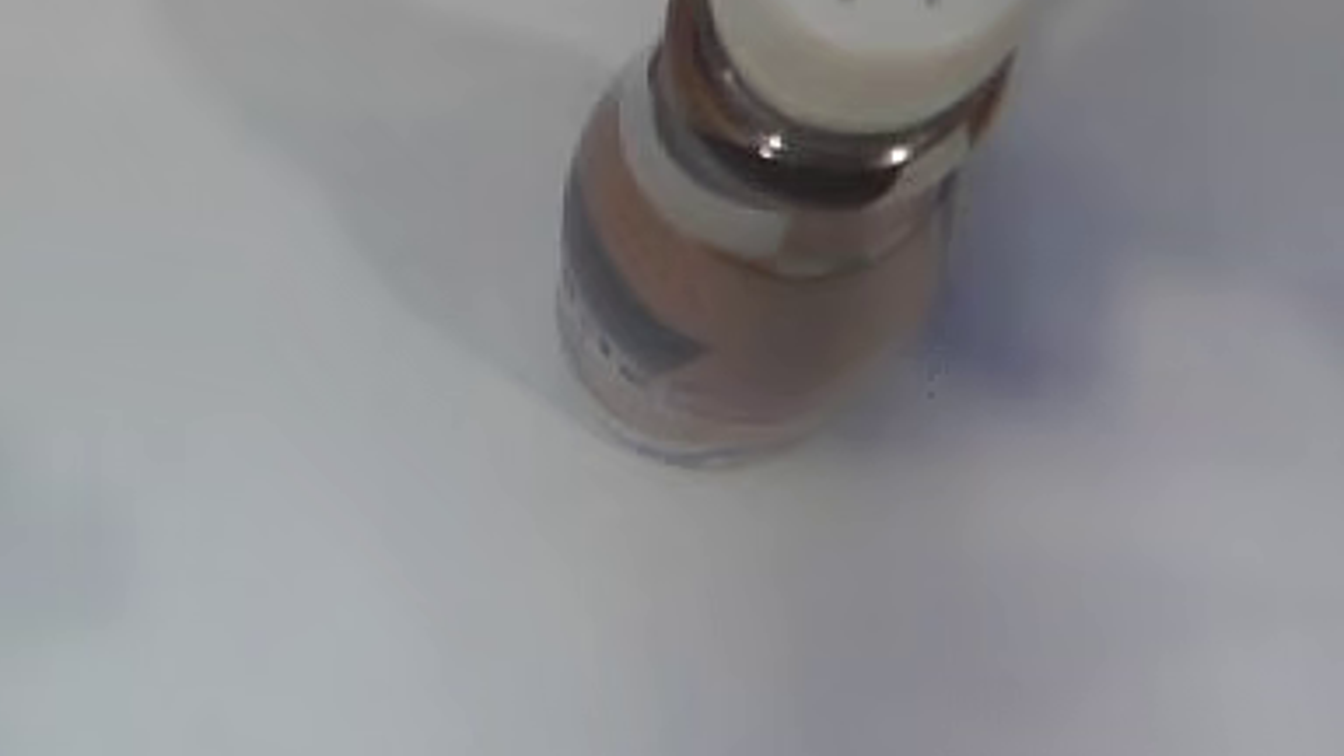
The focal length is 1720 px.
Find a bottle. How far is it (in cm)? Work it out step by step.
Location: (761, 197)
Opposite edges: (648, 53), (963, 159)
Span in the image = √((963 - 648)² + (159 - 53)²) = 332 px
Real span ≈ 3.8 cm
Depth = focal length · real span / span in the image = 1720 · 3.8 / 332 = 19.7 cm
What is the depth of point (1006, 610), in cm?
31.8
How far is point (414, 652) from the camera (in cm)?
32.1
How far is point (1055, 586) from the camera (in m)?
0.318
